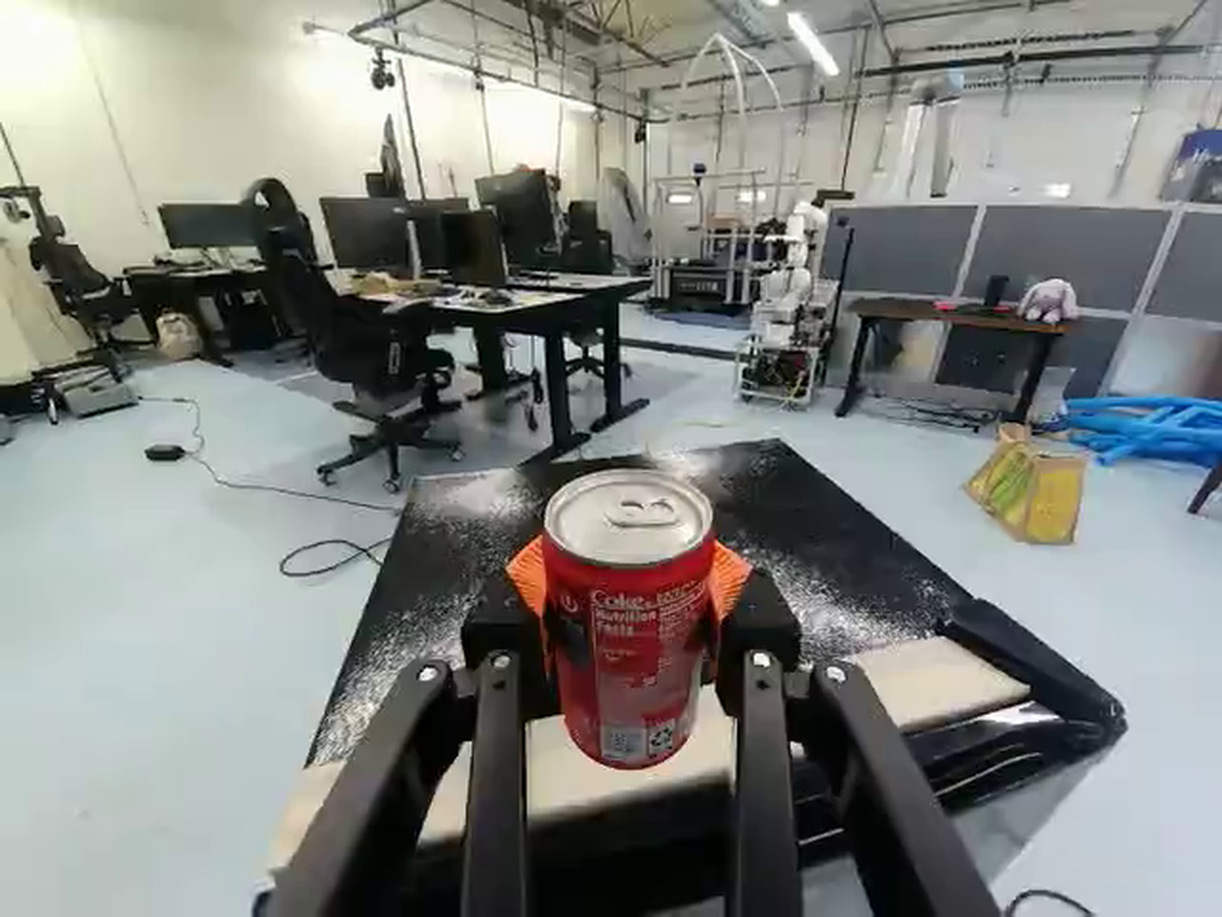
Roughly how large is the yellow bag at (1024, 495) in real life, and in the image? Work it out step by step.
Physical size ≈ 33.3 cm
Opposite edges: (1012, 535), (1039, 451)
Size in the image = √((1039 - 1012)² + (535 - 451)²) = 88 px
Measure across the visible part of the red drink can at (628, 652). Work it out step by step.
Physical size ≈ 11.5 cm
Opposite edges: (628, 470), (628, 768)
Size in the image = 768 - 470 = 298 px
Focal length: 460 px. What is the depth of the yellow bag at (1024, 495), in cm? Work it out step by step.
Depth = focal length · physical size / size in the image = 460 · 33.3 / 88 = 174.1 cm
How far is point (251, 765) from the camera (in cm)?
101.2
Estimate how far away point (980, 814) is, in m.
0.259
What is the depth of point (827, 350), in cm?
314.8
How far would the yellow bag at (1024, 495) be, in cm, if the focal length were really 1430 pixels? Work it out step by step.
Depth = focal length · physical size / size in the image = 1430 · 33.3 / 88 = 541.1 cm
